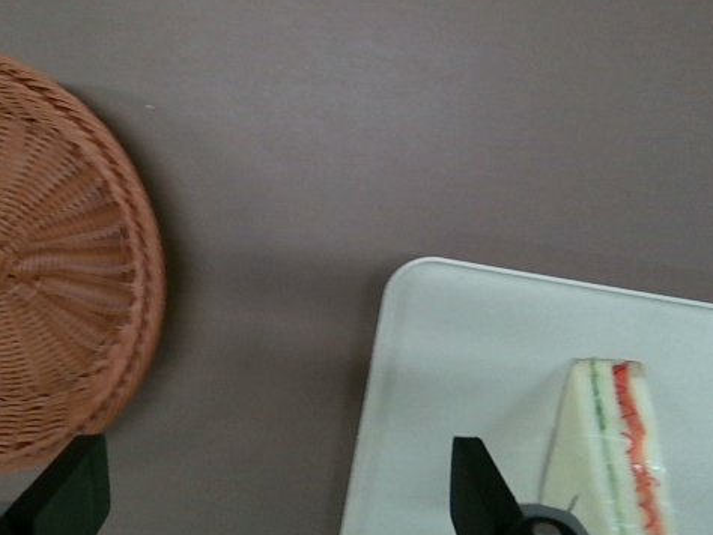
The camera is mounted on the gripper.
the surface at 169,256 camera depth: 426 mm
the surface at 158,18 camera depth: 400 mm
the surface at 280,233 camera depth: 422 mm
the surface at 665,98 camera depth: 400 mm
